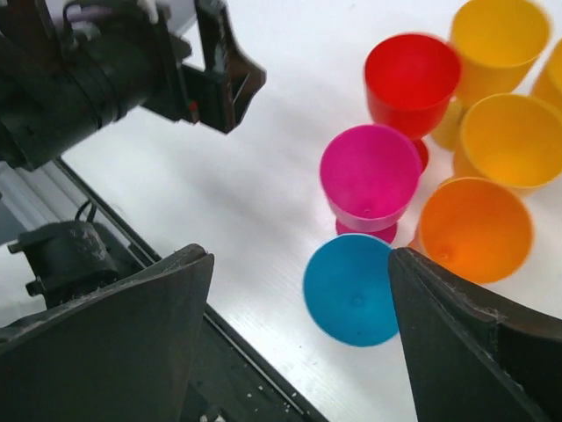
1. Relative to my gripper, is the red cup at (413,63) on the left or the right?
right
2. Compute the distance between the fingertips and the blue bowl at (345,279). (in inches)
7.2 inches
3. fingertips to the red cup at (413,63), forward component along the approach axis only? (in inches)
10.1 inches
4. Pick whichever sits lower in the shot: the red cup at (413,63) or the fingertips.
the fingertips
